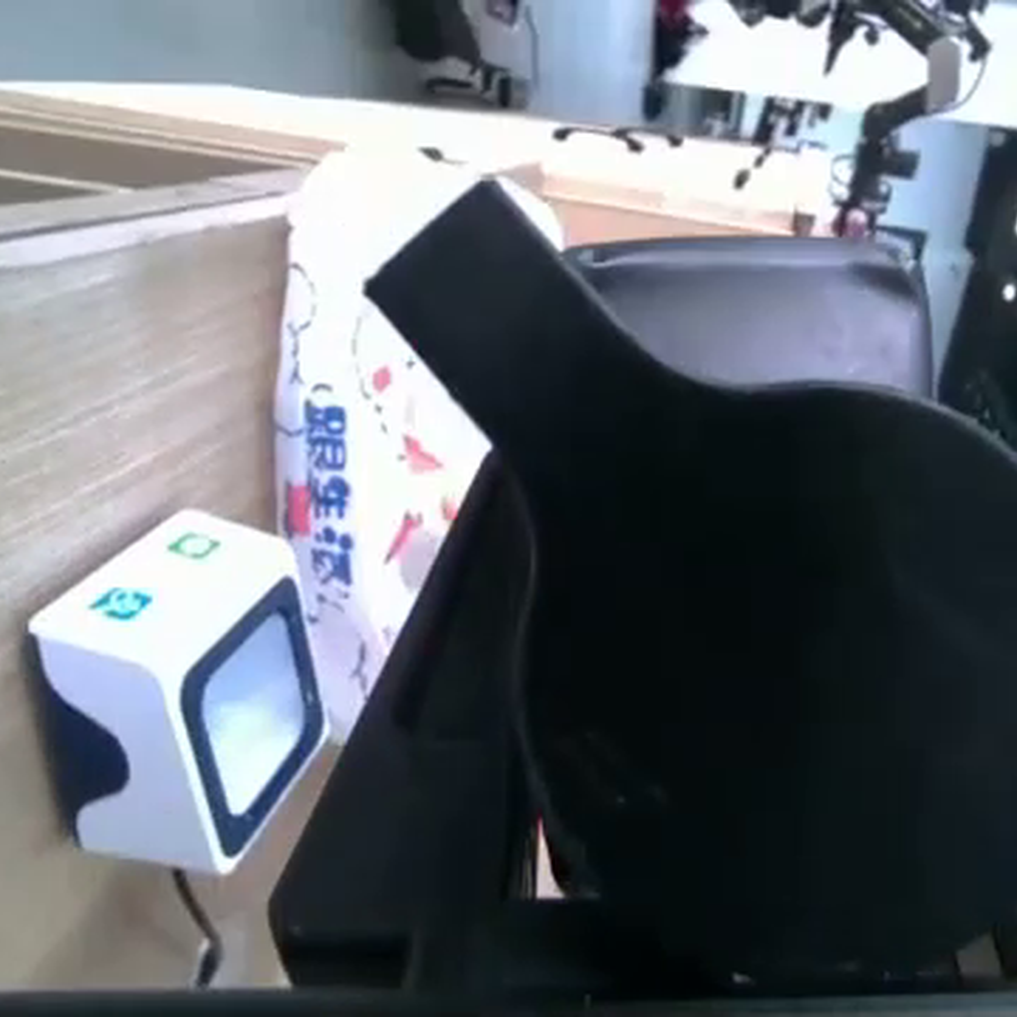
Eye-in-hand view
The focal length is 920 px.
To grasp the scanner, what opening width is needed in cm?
Around 10.4 cm.
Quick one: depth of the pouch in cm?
Around 43.7 cm.
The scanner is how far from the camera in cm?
Around 32.4 cm.
